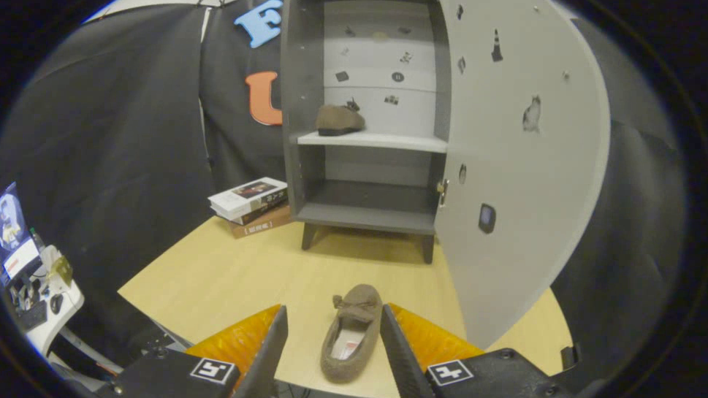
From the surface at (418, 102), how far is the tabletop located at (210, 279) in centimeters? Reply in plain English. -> Estimated: 82.1 centimeters.
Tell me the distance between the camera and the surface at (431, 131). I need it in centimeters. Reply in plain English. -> About 70.2 centimeters.
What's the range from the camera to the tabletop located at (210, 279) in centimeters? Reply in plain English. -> That's 49.1 centimeters.
